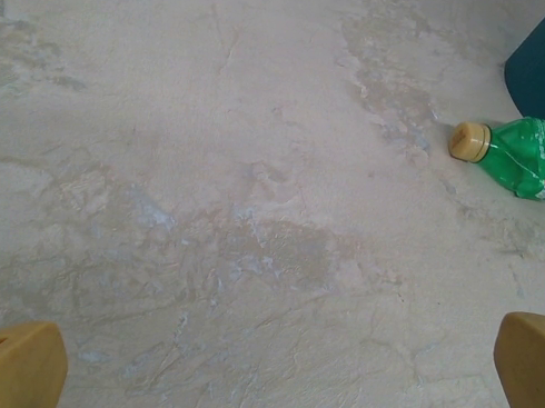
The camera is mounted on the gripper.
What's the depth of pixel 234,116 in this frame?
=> Around 29.3 cm.
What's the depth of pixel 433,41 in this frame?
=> Around 44.0 cm.
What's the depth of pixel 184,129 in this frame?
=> Around 27.4 cm.
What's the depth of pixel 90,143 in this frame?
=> Around 24.5 cm.
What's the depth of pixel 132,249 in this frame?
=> Around 22.4 cm.
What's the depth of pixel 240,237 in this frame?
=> Around 24.9 cm.
